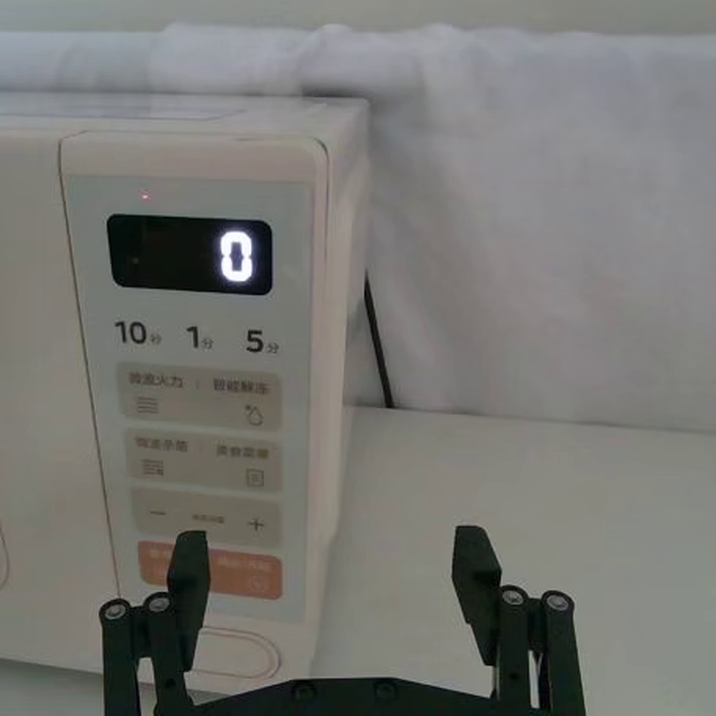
[request] The display located at (184, 253) — how wide is it in reality?
[reply] 0.022 meters
[request] length the display located at (184, 253) please
[reply] 0.052 meters
[request] I need to know which of the button located at (236, 520) and the display located at (184, 253) is farther from the camera.
[reply] the button
